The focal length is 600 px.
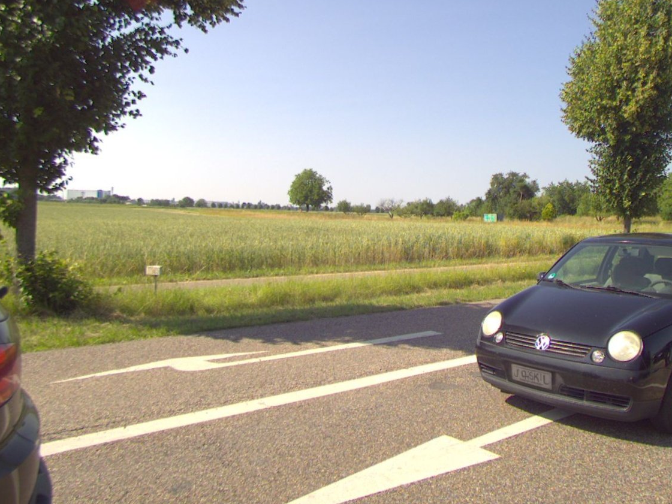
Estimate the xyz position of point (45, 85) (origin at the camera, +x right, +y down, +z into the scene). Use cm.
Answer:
(-424, -234, 884)

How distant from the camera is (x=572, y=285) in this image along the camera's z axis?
5.98m

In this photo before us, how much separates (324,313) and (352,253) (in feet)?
34.0

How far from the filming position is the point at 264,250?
18.0 meters

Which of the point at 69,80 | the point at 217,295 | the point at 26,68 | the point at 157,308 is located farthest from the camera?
the point at 217,295

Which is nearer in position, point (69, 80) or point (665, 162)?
point (69, 80)

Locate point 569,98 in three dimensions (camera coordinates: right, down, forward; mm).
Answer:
(8412, -5286, 20763)

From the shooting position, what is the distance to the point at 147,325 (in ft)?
27.9

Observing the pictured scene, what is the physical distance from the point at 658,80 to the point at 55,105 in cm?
1785

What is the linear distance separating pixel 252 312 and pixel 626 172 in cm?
1589

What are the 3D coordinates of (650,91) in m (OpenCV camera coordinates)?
(10.16, -4.98, 18.53)

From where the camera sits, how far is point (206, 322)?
347 inches

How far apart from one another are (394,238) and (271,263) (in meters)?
5.50

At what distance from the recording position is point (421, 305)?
10852 mm

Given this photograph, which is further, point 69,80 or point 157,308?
point 157,308

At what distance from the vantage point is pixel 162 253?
16181 mm

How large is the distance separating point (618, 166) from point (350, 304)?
1388 centimetres

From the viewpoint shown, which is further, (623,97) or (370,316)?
(623,97)

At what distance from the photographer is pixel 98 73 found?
883 centimetres

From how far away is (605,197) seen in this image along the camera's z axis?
20.6 m

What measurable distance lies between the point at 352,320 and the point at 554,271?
158 inches

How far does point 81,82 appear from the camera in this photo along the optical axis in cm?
917

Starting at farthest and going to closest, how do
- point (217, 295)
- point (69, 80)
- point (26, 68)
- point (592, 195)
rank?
point (592, 195)
point (217, 295)
point (69, 80)
point (26, 68)
